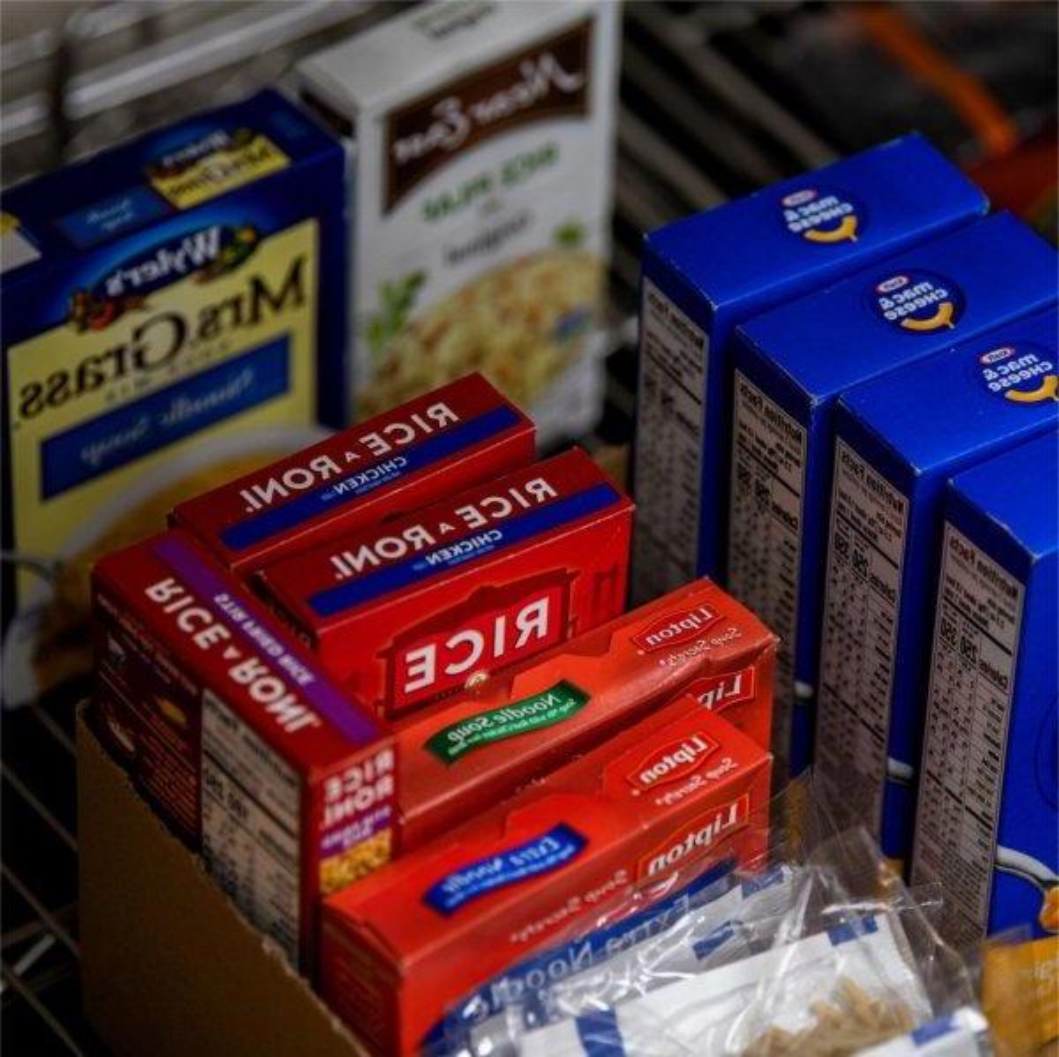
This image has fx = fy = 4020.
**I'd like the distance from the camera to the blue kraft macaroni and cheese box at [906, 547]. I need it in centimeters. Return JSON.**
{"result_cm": 137.6}

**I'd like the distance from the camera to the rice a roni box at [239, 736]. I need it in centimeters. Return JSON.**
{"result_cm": 128.8}

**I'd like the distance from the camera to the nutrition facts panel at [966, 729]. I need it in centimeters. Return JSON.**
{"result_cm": 138.9}

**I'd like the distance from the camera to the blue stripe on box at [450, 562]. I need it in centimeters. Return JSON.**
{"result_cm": 134.0}

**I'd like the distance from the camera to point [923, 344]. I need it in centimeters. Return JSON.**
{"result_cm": 141.4}

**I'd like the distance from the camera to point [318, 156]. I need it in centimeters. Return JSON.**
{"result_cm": 157.1}

